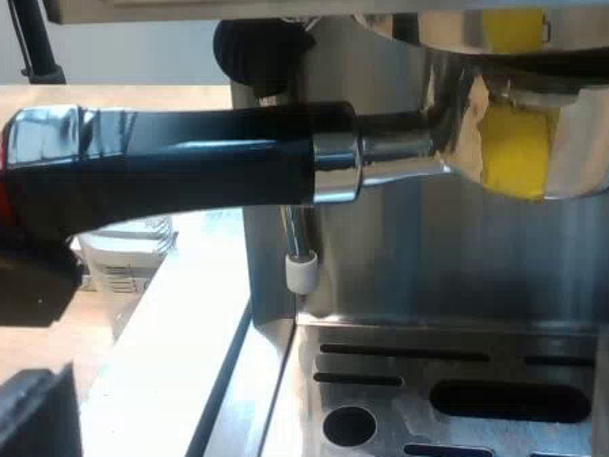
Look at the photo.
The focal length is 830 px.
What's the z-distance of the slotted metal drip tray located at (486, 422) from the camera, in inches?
11.5 in
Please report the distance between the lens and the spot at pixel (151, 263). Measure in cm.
40.8 cm
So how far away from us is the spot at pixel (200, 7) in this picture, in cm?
16.4 cm
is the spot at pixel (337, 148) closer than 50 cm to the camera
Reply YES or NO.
YES
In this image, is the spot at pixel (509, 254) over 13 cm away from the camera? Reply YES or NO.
YES
